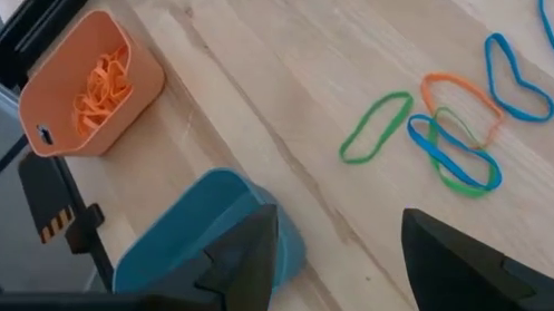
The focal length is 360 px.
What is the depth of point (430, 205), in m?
0.277
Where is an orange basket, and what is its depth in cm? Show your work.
Pixel: (96, 38)
Edges: (47, 59), (123, 130)
Size in the image = sqrt((123 - 47)^2 + (130 - 59)^2) = 104 px
Physical size ≈ 11.6 cm
Distance = focal length * physical size / size in the image = 360 * 11.6 / 104 = 40.2 cm
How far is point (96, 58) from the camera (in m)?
0.416
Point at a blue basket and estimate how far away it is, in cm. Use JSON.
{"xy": [222, 198], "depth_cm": 31.8}
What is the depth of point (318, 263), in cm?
30.1
